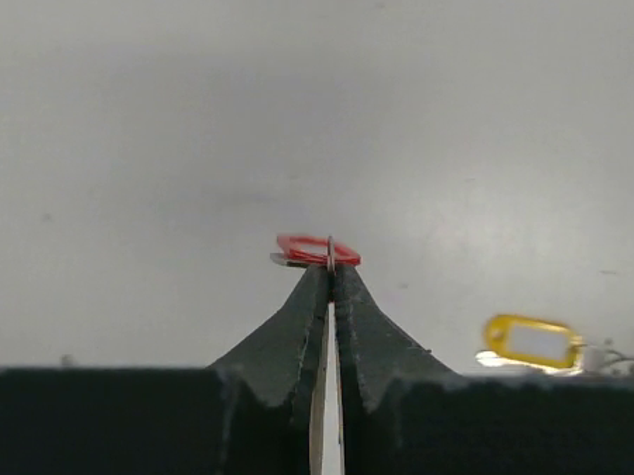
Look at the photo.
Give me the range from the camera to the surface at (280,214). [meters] 0.287 m
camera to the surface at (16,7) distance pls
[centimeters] 28.7 cm
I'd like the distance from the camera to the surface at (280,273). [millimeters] 290 mm
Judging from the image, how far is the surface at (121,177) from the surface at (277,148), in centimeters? 8.4 cm
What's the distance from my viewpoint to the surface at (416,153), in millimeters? 279 mm
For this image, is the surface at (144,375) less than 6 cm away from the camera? yes
